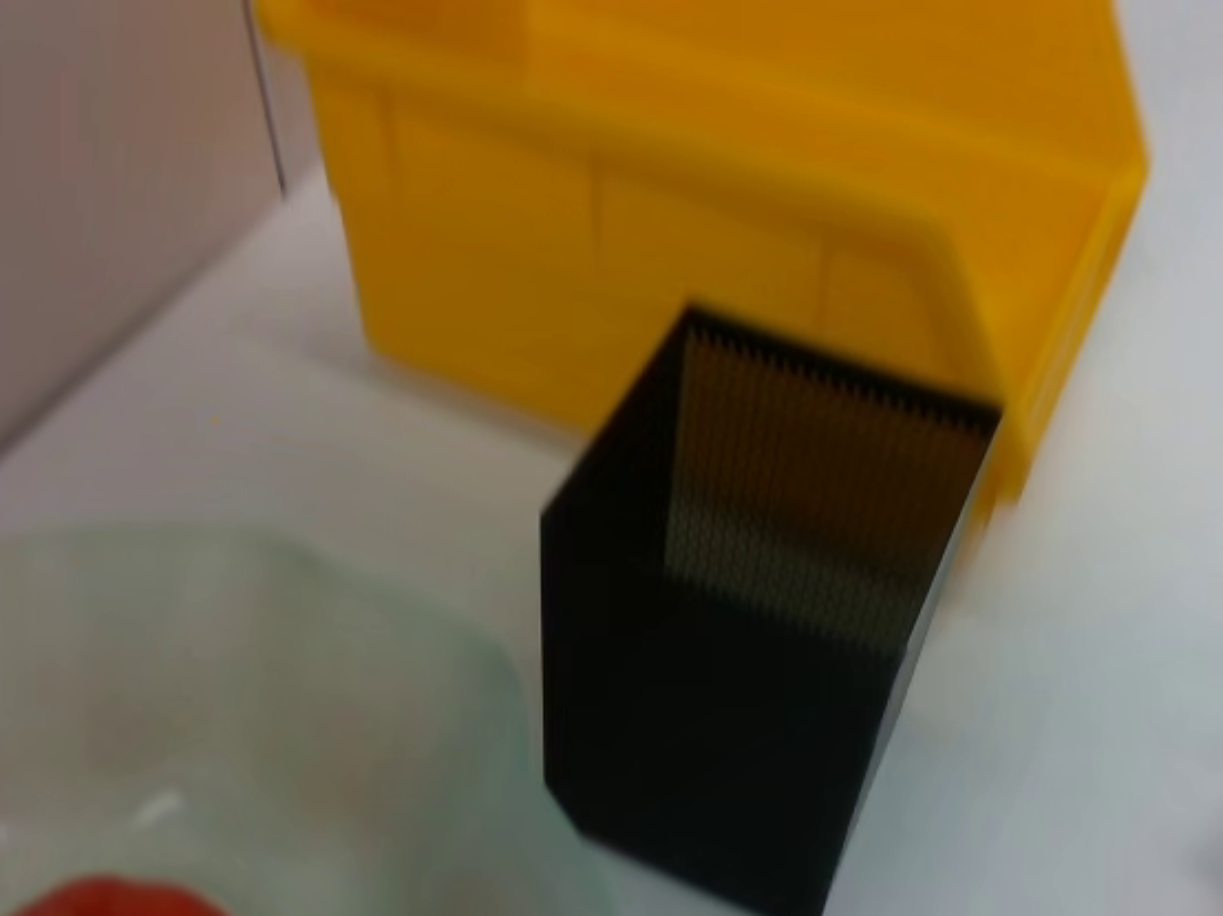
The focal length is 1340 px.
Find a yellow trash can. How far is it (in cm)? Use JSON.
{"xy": [753, 126], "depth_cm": 44.6}
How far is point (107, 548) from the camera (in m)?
0.314
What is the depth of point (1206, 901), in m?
0.324
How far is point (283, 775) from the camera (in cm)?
32.6
